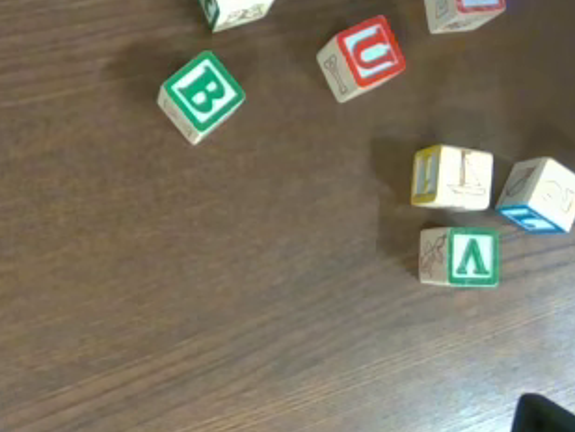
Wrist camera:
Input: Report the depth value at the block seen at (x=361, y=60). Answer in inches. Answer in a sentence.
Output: The block seen at (x=361, y=60) has a depth from the camera of 12.0 in.
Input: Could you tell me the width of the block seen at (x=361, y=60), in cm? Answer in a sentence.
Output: In reality, the block seen at (x=361, y=60) is 4.0 cm wide.
